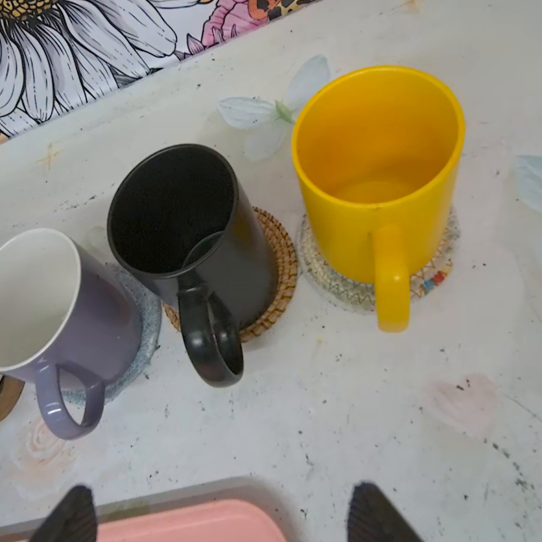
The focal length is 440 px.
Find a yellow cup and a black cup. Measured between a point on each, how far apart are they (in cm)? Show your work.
Yellow cup: pixel (382, 127), depth ≈ 25.5 cm
Black cup: pixel (192, 189), depth ≈ 28.4 cm
Offset across the image ≈ 11.8 cm
Depth offset = 28.4 − 25.5 = 2.9 cm
Distance = √(offset across the image² + depth offset²) = √(11.8² + 2.9²) = 12.2 cm
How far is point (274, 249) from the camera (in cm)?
32.1
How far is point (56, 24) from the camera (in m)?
0.43
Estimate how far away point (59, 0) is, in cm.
41.7
